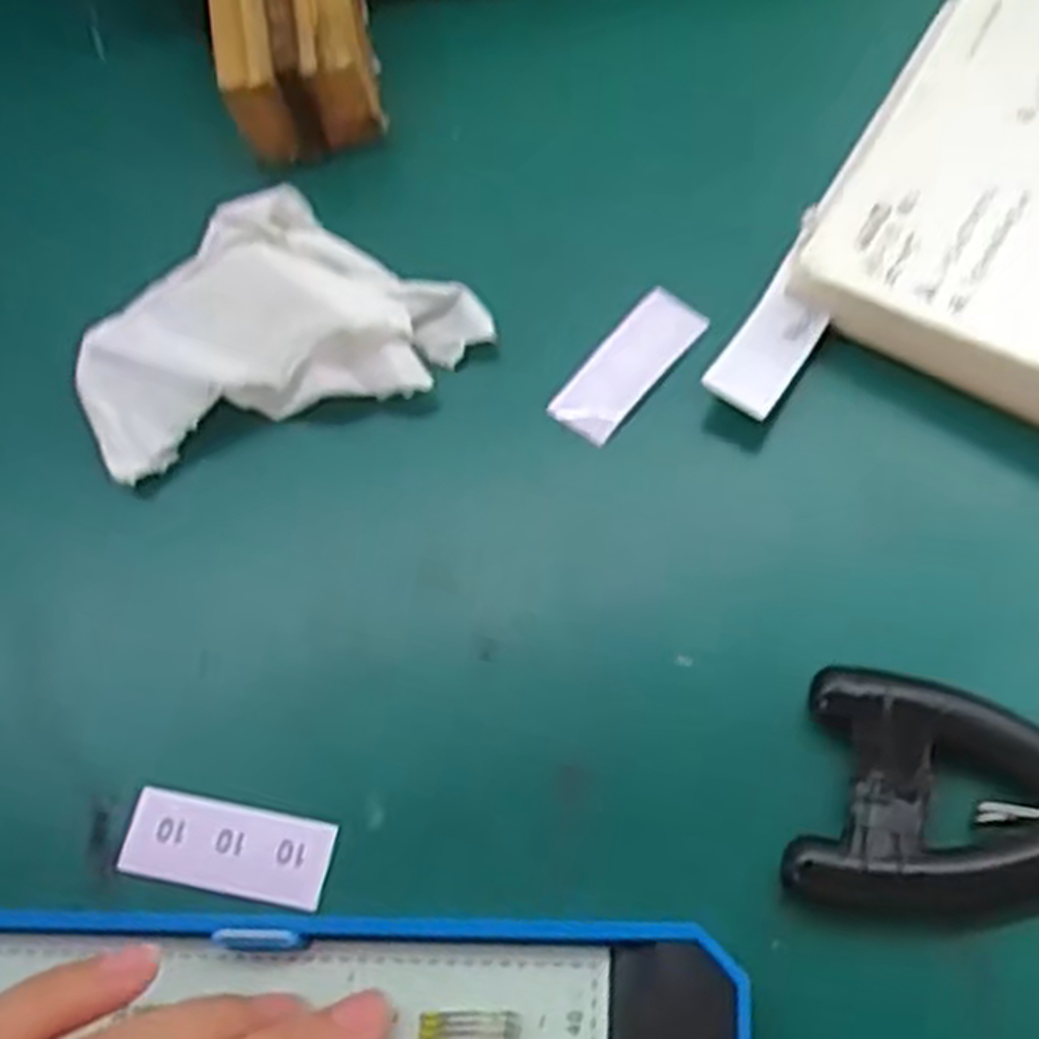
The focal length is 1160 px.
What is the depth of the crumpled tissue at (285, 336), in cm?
30.4
